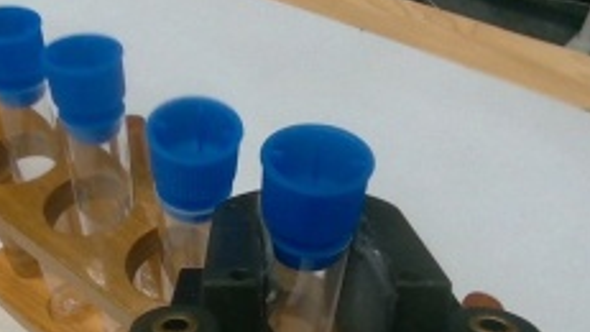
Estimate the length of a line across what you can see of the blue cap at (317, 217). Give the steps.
Actual span ≈ 2.0 cm
Edge pixels: (317, 126), (317, 269)
Apparent span = 269 - 126 = 143 px
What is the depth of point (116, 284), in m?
0.121
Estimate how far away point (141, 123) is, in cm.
18.5
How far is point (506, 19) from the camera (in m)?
1.668
